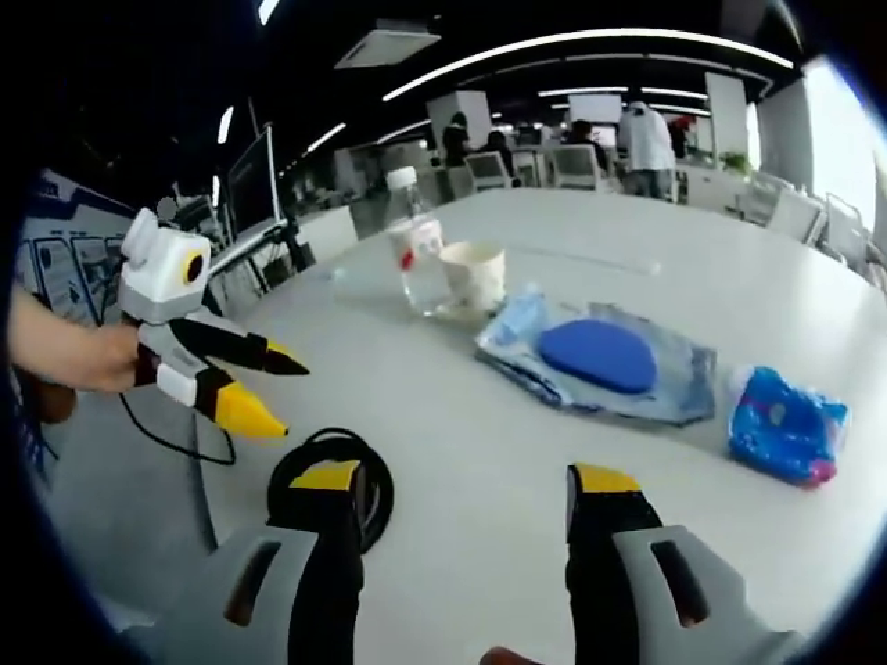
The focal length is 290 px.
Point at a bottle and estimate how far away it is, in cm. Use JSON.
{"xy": [413, 232], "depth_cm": 29.3}
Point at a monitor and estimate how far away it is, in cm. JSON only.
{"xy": [254, 204], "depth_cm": 56.4}
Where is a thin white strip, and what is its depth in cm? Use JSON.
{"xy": [420, 123], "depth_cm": 440.6}
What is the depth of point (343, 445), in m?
0.209
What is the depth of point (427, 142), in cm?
456.3
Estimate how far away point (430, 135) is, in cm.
452.1
